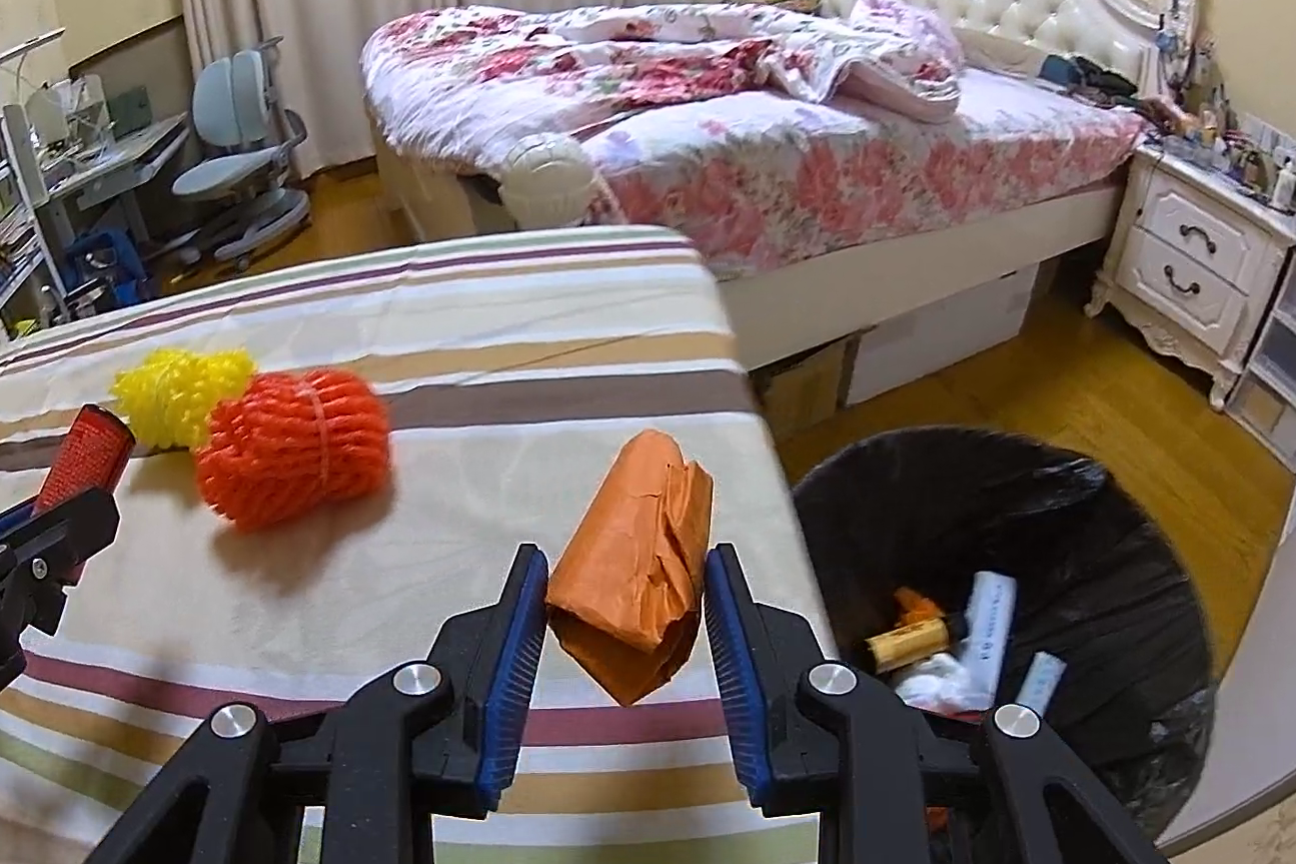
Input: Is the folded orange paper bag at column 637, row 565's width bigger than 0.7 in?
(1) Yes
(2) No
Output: 1
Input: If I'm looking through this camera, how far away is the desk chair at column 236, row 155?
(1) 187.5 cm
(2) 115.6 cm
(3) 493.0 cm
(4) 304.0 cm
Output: 1
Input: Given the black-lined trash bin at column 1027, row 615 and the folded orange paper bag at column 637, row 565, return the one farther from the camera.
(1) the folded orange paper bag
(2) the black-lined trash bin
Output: 2
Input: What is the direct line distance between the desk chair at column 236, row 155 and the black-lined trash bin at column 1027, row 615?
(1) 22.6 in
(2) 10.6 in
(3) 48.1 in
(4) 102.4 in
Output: 4
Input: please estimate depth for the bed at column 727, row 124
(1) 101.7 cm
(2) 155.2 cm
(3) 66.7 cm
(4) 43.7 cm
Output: 3
